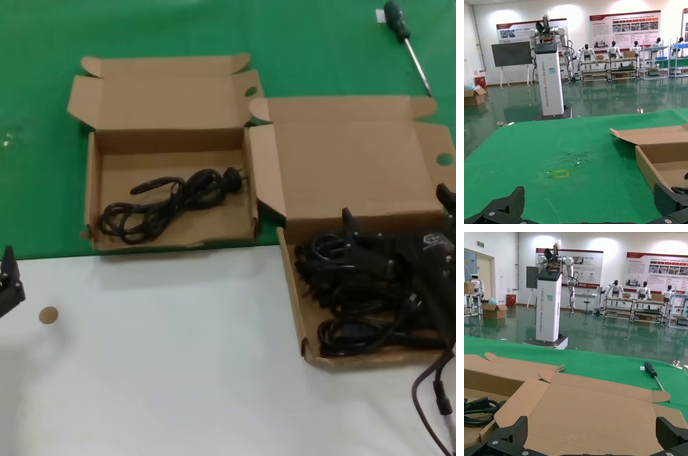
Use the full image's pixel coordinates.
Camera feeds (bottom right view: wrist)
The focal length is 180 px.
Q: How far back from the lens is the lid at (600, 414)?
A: 37 cm.
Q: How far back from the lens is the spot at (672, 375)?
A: 66 cm.
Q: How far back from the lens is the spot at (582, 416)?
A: 36 cm.
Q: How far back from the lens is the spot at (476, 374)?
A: 47 cm.
